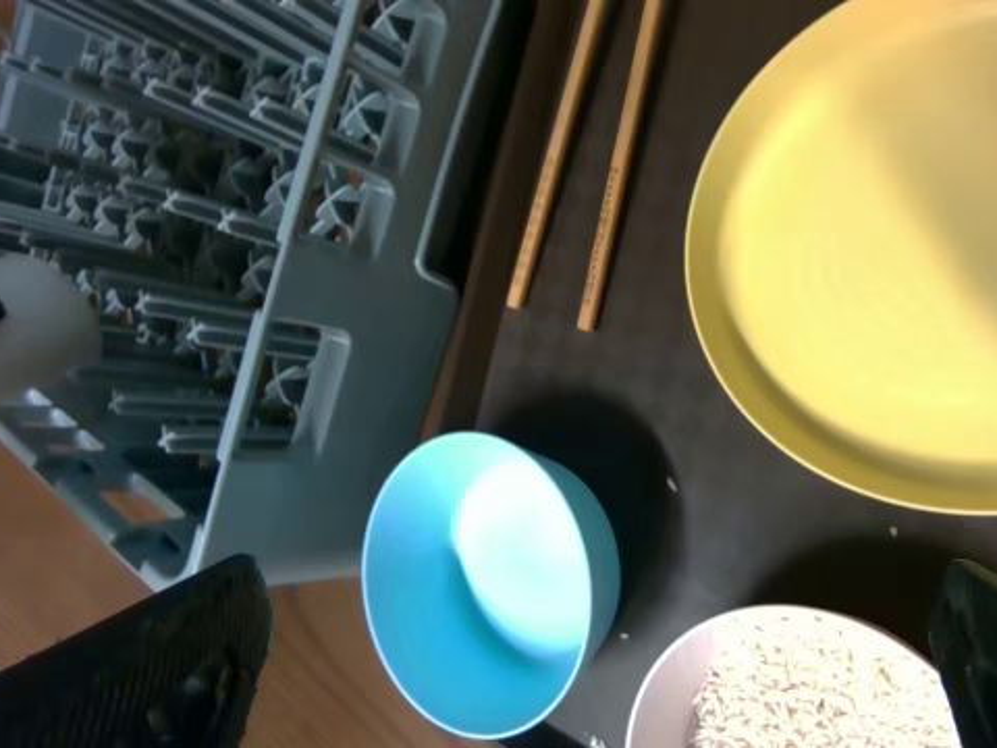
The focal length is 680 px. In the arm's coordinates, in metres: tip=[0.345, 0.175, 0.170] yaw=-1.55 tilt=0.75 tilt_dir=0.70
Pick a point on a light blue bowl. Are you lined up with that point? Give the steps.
Light blue bowl: pixel (489, 547)
Going straight down, the gripper lands at: (836, 522)
Error right in the picture ≈ -0.158 m
Error up in the picture ≈ -0.019 m
Picture right, in the arm's axes = (cos(yaw), sin(yaw)) = (cos(-1.55), sin(-1.55)) = (0.021, -1.000)
Picture up, in the arm's axes = (-sin(yaw), cos(yaw)) = (1.000, 0.021)
Move = error right · picture right + error up · picture up = -0.158 · (0.021, -1.000) + (-0.019) · (1.000, 0.021) = (-0.022, 0.158) m
New position = tip + move = (0.345, 0.175) + (-0.022, 0.158) = (0.323, 0.333) m
Length of the move = √((-0.022)² + 0.158²) = 0.160 m
Lined up (within 0.02 m)? 0.160 ≥ 0.02, so no
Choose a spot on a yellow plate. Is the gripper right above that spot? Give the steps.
Yellow plate: pixel (975, 235)
Going straight down, the gripper lands at: (836, 522)
Error right in the picture ≈ 0.050 m
Error up in the picture ≈ 0.098 m
Picture right, in the arm's axes = (cos(yaw), sin(yaw)) = (cos(-1.55), sin(-1.55)) = (0.021, -1.000)
Picture up, in the arm's axes = (-sin(yaw), cos(yaw)) = (1.000, 0.021)
Move = error right · picture right + error up · picture up = 0.050 · (0.021, -1.000) + 0.098 · (1.000, 0.021) = (0.099, -0.048) m
New position = tip + move = (0.345, 0.175) + (0.099, -0.048) = (0.444, 0.127) m
Length of the move = √(0.099² + (-0.048)²) = 0.110 m
Lined up (within 0.02 m)? 0.110 ≥ 0.02, so no
